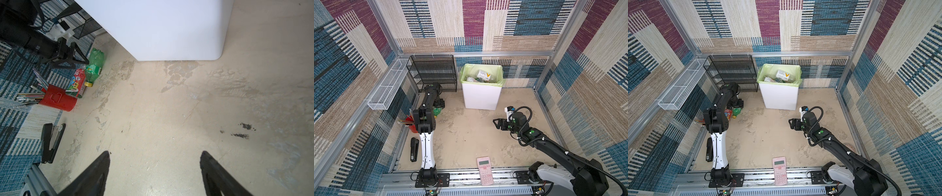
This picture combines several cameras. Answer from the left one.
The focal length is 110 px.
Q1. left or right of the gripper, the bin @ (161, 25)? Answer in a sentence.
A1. From the hand's current position, the bin @ (161, 25) is to the right.

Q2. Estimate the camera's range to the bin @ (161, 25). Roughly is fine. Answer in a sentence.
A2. The distance from the camera to the bin @ (161, 25) is 21 cm.

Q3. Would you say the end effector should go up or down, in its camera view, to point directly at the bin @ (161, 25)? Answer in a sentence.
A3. In my own camera frame, to point at the bin @ (161, 25) I have to go up.

